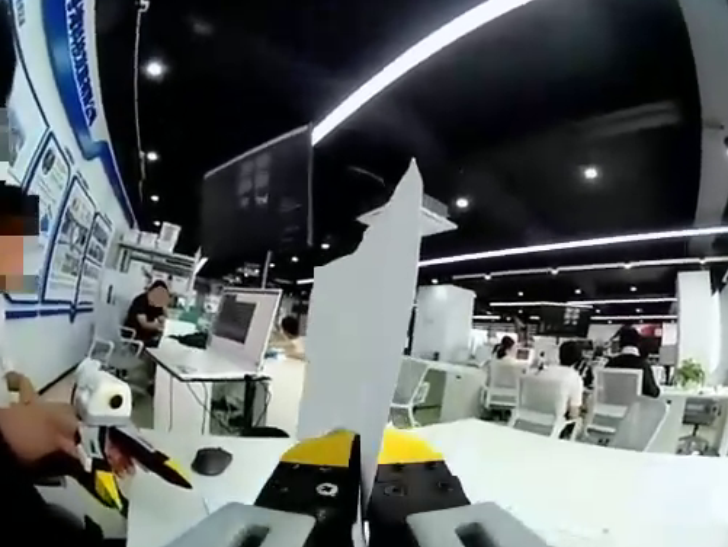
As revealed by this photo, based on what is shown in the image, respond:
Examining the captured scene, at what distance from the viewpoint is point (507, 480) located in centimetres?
51.0

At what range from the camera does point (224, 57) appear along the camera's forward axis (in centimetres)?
183.8

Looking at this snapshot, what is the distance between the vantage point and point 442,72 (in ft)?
6.17

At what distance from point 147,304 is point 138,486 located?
322.1cm

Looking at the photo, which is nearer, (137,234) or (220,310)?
(220,310)

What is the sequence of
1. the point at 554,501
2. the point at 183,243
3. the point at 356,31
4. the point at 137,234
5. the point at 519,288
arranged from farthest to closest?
the point at 519,288 > the point at 183,243 > the point at 137,234 > the point at 356,31 > the point at 554,501

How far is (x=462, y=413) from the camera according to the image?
3380mm

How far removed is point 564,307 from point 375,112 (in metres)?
2.55

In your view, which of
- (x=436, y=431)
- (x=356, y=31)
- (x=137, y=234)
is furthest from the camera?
(x=137, y=234)

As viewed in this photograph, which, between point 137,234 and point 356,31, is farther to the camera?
point 137,234

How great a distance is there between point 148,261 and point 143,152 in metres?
2.31

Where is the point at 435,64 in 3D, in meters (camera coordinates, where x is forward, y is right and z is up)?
(1.830, 0.521, 1.544)

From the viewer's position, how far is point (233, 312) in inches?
37.46

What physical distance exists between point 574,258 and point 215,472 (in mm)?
5597

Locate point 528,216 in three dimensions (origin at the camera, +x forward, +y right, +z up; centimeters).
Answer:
(347.6, 209.2, 76.2)

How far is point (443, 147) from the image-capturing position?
2.71 metres

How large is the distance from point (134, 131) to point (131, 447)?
3743 mm

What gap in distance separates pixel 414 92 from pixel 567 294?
549.1 cm

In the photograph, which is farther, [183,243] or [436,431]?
[183,243]

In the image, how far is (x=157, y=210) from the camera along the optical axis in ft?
15.32

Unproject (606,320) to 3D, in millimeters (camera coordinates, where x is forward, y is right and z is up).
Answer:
(5398, 5633, -981)

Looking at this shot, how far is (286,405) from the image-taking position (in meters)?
2.03

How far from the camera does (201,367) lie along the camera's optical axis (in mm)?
703
